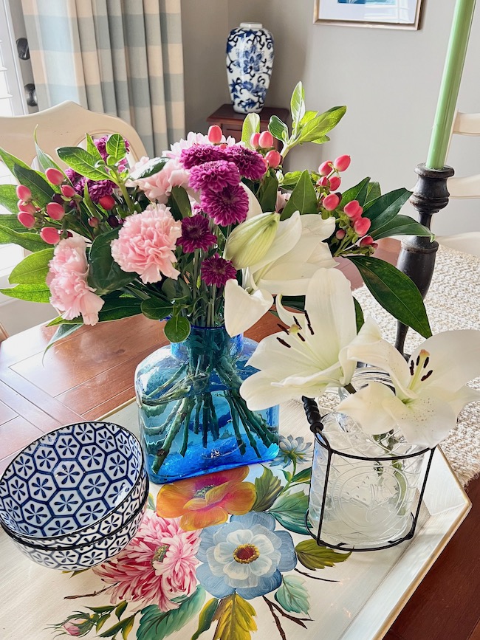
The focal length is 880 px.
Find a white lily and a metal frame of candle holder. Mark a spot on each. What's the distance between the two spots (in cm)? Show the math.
White lily: at (309, 345), depth: about 81.4 cm
Metal frame of candle holder: at (331, 452), depth: about 84.1 cm
Gap across the image: about 10.5 cm
Depth gap = 84.1 - 81.4 = 2.7 cm
Distance = sqrt(gap across the image^2 + depth gap^2) = sqrt(10.5^2 + 2.7^2) = 10.8 cm
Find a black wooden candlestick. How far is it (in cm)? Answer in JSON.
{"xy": [422, 245], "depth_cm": 101.9}
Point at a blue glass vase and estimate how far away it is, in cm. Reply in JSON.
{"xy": [200, 407], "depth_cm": 96.1}
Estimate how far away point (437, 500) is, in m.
0.978
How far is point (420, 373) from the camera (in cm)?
78.9
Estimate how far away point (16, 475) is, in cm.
93.6
